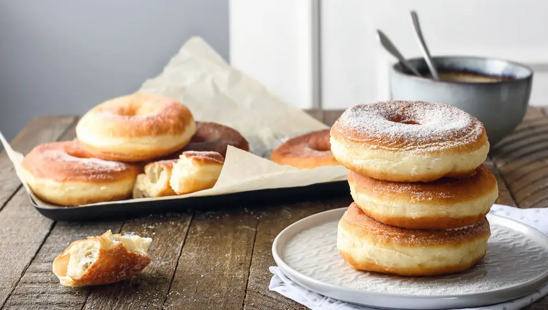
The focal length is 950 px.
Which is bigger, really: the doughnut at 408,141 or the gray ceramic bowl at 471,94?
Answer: the gray ceramic bowl
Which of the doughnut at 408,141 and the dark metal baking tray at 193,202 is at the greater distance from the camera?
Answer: the dark metal baking tray
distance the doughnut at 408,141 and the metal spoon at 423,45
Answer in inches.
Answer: roughly 12.7 in
